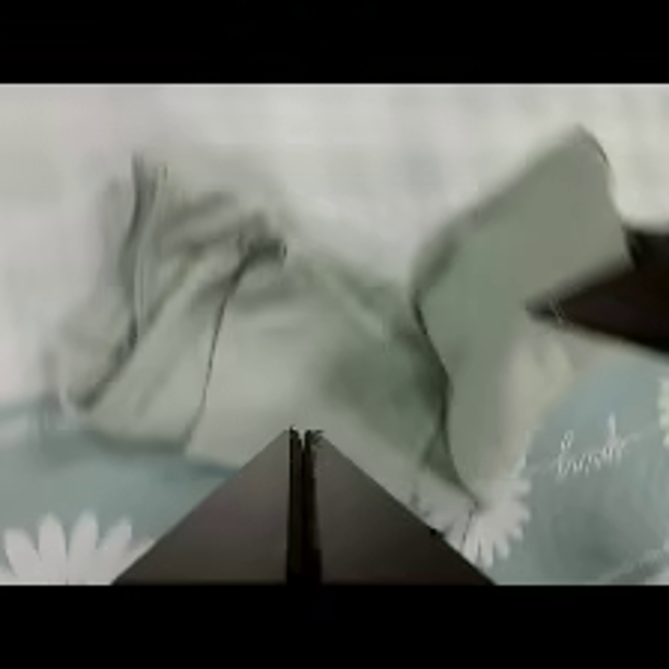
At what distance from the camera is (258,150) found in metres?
0.51

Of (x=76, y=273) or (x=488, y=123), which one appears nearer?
(x=76, y=273)

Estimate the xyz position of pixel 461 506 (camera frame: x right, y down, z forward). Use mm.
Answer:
(113, 121, 542)

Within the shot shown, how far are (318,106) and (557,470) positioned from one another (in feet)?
1.17

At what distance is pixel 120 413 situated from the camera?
42.2 centimetres

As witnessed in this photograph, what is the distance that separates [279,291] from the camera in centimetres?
49.5

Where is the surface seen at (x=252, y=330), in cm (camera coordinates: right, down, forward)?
(-3.9, -1.1, 47.8)

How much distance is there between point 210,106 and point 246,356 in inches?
6.93

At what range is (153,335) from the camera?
0.44m

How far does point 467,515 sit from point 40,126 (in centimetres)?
39.9

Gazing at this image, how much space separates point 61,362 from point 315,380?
17.0cm

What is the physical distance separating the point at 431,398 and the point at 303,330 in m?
0.12

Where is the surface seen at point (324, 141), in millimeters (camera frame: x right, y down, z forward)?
(9, -154, 541)

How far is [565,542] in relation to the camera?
23.41 inches

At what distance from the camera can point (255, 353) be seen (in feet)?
1.56

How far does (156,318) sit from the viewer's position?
0.45 m

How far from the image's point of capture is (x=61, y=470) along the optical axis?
398mm

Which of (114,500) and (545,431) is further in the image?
(545,431)

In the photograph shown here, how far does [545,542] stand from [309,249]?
305mm

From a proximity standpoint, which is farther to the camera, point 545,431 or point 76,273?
point 545,431

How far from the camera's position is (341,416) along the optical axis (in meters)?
0.50
